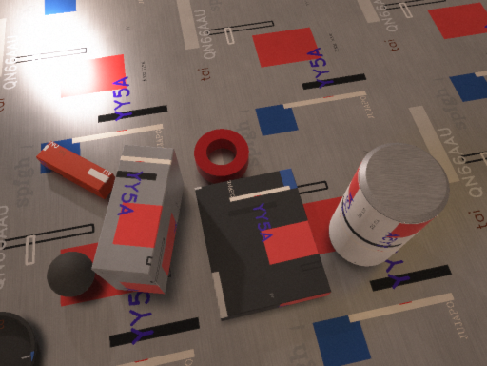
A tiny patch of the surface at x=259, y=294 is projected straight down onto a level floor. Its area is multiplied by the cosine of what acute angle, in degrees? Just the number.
0
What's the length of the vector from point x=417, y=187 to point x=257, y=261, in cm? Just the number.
15.5
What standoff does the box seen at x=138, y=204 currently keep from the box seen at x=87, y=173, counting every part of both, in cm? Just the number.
2.4
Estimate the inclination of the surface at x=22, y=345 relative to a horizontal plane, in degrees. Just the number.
0
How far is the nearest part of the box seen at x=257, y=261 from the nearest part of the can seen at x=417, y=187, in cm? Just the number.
1.8
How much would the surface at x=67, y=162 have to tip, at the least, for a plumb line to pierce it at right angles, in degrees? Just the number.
0
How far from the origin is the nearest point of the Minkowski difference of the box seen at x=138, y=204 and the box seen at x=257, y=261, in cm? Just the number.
1.4
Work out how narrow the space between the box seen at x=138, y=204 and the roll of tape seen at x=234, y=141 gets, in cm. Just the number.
2.0
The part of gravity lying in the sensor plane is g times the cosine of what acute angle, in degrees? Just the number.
63
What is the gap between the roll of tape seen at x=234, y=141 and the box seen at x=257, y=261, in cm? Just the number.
0.5
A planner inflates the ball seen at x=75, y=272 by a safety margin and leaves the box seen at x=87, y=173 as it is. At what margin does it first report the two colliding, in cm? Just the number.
6.3
